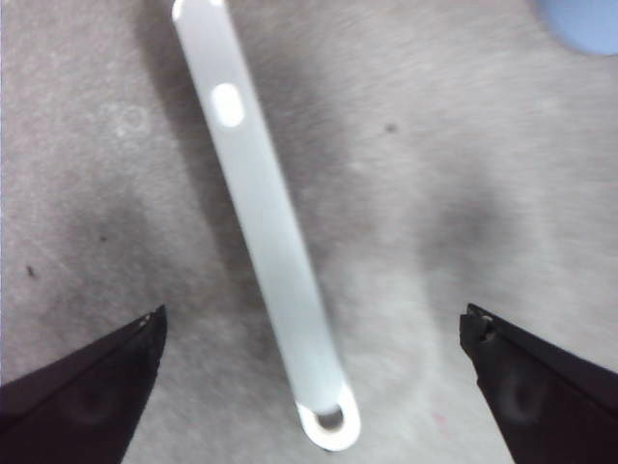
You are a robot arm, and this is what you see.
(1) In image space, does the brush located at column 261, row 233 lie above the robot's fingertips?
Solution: yes
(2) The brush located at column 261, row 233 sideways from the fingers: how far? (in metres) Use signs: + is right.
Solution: -0.019
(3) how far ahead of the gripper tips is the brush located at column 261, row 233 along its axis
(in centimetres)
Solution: 3.0
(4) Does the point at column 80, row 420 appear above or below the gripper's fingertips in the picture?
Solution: below
